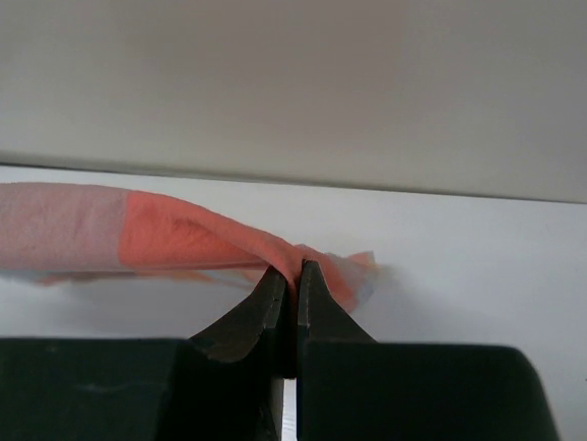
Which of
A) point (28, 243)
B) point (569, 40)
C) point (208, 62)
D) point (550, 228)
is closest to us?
point (28, 243)

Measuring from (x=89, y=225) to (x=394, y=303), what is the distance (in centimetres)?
40.1

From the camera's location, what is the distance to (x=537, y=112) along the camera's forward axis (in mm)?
374

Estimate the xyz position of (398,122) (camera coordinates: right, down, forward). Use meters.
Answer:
(0.114, -0.107, 0.428)

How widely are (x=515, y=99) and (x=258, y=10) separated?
0.249m

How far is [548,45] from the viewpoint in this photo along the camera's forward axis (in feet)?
1.003

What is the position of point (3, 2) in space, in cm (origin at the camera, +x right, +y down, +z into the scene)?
(-26.7, -20.1, 37.7)

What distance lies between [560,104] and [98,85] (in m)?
0.489

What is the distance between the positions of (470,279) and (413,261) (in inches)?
2.85

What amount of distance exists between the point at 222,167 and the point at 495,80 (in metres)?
0.379

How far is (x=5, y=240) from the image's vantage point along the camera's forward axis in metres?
0.165

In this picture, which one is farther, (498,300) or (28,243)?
(498,300)

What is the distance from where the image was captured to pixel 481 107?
1.255ft

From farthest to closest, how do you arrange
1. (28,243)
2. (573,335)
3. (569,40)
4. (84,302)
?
(84,302), (573,335), (569,40), (28,243)

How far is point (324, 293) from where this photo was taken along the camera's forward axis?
10.8 centimetres

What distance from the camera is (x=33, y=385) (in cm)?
3.2

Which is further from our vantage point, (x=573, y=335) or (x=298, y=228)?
(x=298, y=228)

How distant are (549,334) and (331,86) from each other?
37.1 centimetres

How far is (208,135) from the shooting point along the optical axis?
0.522 metres

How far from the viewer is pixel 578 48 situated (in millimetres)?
304

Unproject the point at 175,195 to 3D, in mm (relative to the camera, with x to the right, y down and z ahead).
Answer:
(-182, -38, 625)

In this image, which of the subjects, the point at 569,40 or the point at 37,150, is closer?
the point at 569,40

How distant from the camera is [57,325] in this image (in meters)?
0.552
